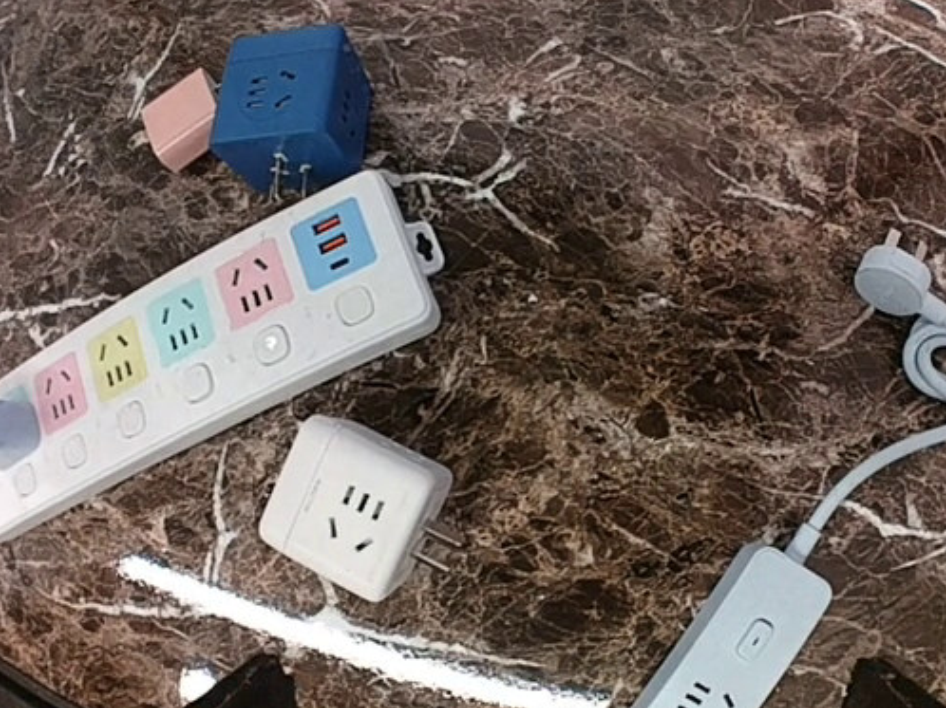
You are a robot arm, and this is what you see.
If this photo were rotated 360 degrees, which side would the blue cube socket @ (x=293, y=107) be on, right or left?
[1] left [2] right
1
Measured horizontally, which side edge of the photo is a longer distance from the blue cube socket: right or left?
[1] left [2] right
2
